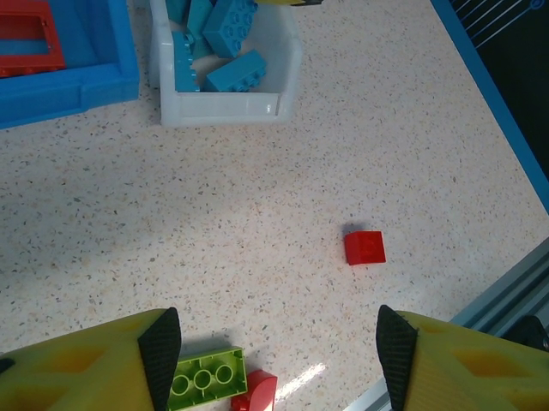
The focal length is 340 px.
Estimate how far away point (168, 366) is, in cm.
8.5
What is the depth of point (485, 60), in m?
0.56
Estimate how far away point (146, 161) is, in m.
0.29
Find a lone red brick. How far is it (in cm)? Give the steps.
Pixel: (364, 247)
Edge pixels: (345, 249), (383, 245)
Span in the image = sqrt((383 - 345)^2 + (249 - 245)^2) = 38 px
True span ≈ 3.8 cm
Depth = focal length * true span / span in the image = 340 * 3.8 / 38 = 34.0 cm
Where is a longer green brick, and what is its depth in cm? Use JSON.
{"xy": [205, 377], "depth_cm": 24.2}
